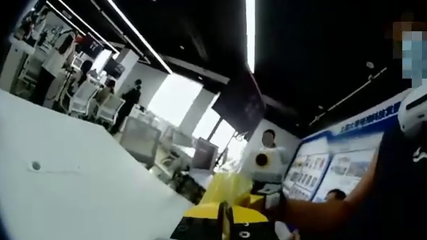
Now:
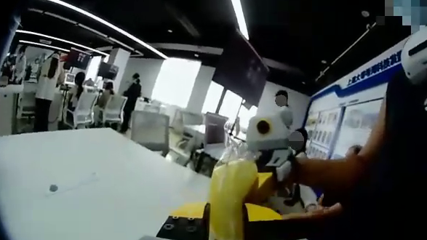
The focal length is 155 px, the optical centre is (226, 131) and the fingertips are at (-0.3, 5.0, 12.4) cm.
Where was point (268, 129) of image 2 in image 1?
[266, 162]
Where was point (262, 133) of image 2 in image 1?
[260, 165]
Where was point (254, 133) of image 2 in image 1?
[251, 164]
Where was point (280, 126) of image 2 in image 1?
[277, 162]
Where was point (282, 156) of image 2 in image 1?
[273, 188]
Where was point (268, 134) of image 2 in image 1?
[265, 167]
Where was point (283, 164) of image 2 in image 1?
[273, 194]
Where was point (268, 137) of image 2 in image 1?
[265, 169]
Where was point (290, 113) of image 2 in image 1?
[286, 152]
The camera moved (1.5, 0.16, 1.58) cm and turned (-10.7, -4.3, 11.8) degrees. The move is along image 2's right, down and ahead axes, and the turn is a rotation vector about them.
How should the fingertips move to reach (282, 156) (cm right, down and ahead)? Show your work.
Same point in image 1: (273, 188)
Lens distortion: small
Without the rotation = (273, 188) rotated by (10.7, 4.3, -11.8) degrees = (291, 147)
Parallax in x = 291 - 282 = 9 px, too small to triangulate
Depth by eye ≈ 22.8 cm
Right of the camera ≈ 8.7 cm
Down from the camera ≈ 3.9 cm
From the fingertips = (right, down, depth) - fingertips = (8.7, 3.9, 22.8) - (-0.3, 5.0, 12.4) = (9.0, -1.1, 10.4) cm
Is that point where the fingertips would close? no
